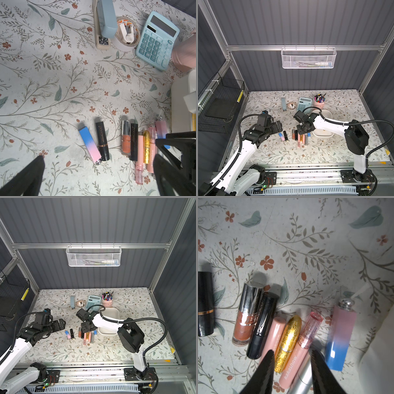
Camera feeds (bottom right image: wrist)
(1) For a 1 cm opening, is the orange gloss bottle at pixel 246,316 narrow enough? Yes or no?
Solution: No.
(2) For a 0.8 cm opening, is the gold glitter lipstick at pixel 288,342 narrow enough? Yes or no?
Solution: No.
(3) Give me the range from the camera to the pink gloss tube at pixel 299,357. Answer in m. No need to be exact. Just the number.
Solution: 0.14
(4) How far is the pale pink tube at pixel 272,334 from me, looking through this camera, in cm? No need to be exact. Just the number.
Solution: 14
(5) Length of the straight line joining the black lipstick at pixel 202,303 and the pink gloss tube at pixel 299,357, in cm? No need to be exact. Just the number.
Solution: 14
